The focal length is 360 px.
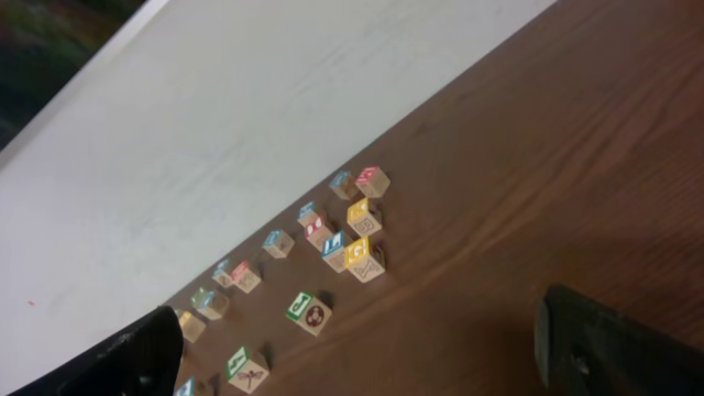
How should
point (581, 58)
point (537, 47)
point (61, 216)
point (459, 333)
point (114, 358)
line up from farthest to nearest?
point (61, 216) → point (537, 47) → point (581, 58) → point (459, 333) → point (114, 358)

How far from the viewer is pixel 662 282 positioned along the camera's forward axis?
0.668 feet

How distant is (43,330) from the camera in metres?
0.725

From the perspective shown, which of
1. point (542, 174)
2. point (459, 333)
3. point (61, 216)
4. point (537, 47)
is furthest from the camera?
point (61, 216)

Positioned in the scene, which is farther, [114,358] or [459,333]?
[459,333]

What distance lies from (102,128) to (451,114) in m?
0.531

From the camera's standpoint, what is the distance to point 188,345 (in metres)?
0.516

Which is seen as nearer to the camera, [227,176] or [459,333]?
[459,333]

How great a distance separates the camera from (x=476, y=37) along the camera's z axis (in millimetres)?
559

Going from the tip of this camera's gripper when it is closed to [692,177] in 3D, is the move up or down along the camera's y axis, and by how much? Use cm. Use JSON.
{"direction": "up", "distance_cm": 4.7}

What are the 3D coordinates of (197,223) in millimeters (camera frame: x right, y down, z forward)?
(-276, 50, 649)

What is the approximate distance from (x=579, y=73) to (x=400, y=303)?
318mm

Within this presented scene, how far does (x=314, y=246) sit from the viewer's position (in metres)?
0.491

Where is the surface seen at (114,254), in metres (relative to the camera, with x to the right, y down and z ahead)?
(-0.436, 0.109, 0.660)

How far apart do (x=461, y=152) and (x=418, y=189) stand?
6.8cm

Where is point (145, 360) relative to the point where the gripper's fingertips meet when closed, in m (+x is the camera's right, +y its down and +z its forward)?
(-0.044, 0.001, -0.018)

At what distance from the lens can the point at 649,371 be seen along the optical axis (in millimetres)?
59

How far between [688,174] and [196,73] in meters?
0.566

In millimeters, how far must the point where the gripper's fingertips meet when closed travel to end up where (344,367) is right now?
243

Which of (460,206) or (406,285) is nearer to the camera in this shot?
(406,285)

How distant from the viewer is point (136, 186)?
0.602 m

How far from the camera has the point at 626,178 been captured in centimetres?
26.3

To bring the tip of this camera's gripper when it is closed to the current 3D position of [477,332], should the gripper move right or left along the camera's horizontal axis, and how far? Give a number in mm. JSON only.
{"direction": "right", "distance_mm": 93}

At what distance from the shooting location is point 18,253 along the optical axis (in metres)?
0.636

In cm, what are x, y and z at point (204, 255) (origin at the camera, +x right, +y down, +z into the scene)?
(-27.8, 11.4, 68.4)

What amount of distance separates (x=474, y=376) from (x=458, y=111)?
36.8cm

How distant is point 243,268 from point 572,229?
0.410 m
